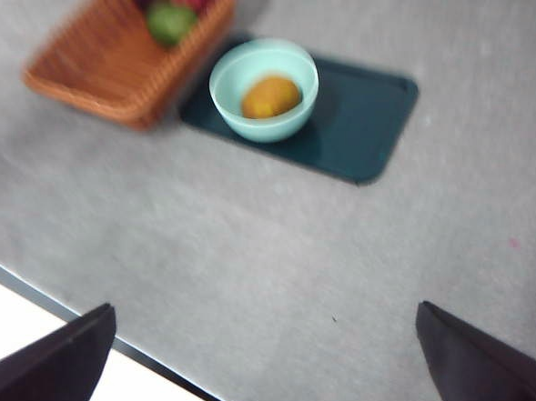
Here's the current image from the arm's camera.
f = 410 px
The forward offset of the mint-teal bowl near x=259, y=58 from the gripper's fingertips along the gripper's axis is 42 centimetres.
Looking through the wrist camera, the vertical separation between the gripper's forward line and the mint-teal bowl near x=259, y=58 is 7 centimetres up.
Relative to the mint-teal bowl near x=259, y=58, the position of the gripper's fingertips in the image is lower.
